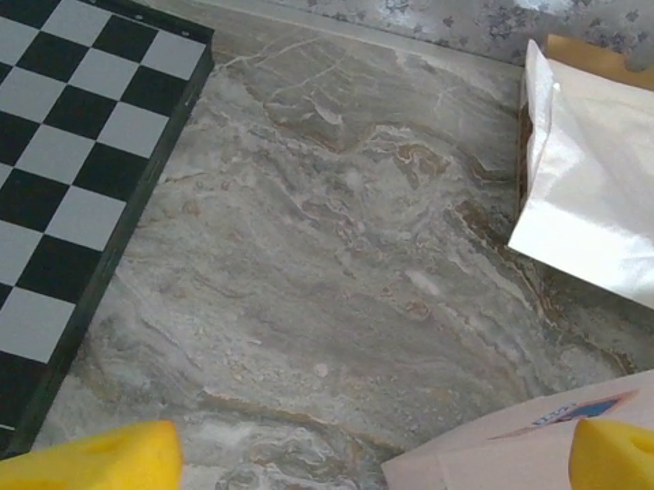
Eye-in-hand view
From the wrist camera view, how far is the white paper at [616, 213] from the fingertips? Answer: 43.3 cm
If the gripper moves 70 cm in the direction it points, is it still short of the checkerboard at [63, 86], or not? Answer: no
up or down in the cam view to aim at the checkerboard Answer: up
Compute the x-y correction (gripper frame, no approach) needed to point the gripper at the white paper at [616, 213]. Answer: right: 21.1 cm; down: 9.8 cm
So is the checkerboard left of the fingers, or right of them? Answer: left
